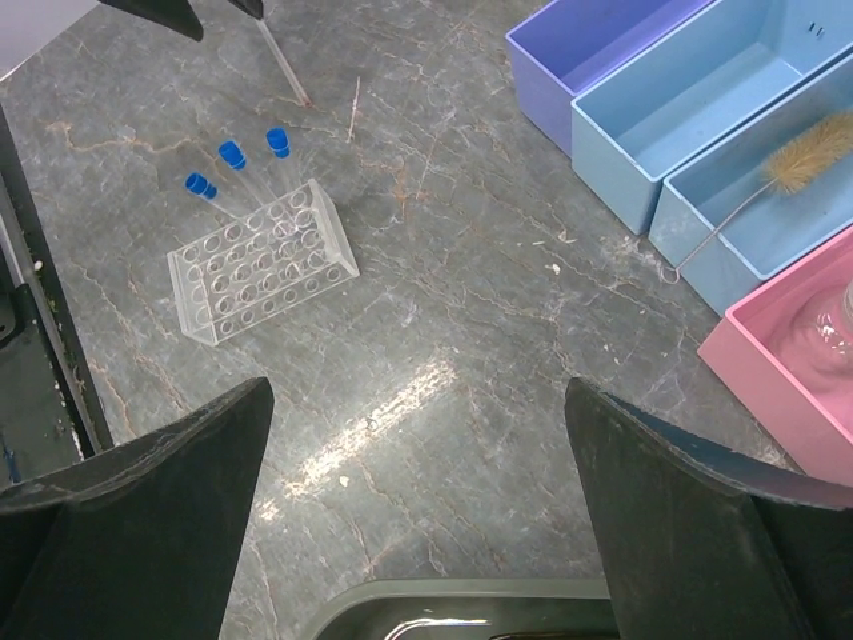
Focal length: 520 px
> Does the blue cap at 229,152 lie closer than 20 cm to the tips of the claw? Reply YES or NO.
NO.
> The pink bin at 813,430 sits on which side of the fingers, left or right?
right
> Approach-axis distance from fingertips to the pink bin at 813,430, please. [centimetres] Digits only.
4
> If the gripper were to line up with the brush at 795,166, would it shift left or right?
right
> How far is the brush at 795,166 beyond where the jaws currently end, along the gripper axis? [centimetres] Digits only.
17
